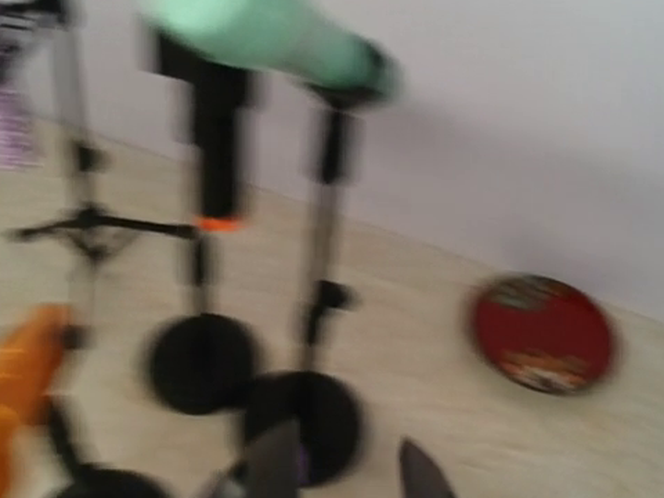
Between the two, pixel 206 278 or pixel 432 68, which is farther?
pixel 432 68

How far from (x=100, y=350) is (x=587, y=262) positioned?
0.501 m

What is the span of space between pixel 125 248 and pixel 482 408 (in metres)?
0.405

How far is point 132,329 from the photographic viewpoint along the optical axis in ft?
2.151

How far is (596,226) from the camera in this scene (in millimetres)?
696

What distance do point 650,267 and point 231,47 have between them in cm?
58.2

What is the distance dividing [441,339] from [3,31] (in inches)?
18.72

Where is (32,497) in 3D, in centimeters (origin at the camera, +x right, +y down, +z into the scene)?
(-23.5, 19.5, 51.0)

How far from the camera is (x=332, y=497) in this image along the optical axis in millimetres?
543

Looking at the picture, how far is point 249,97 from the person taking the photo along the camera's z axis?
41.8 centimetres

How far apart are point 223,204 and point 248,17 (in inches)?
8.48

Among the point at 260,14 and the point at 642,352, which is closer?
the point at 260,14

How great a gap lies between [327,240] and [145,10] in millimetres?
442

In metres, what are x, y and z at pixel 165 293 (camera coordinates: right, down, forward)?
(-0.167, 0.045, 0.697)

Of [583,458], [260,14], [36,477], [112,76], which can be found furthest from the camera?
[112,76]

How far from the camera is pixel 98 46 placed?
806 mm

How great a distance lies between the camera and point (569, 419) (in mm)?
622

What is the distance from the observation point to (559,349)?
2.227 ft

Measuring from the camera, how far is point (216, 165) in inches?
17.19

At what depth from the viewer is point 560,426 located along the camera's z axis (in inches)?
24.21

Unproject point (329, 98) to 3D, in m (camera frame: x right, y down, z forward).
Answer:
(-0.001, -0.080, 0.372)

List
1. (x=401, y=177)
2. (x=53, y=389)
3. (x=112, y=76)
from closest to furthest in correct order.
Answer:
(x=53, y=389)
(x=401, y=177)
(x=112, y=76)

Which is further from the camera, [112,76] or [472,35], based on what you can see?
[112,76]
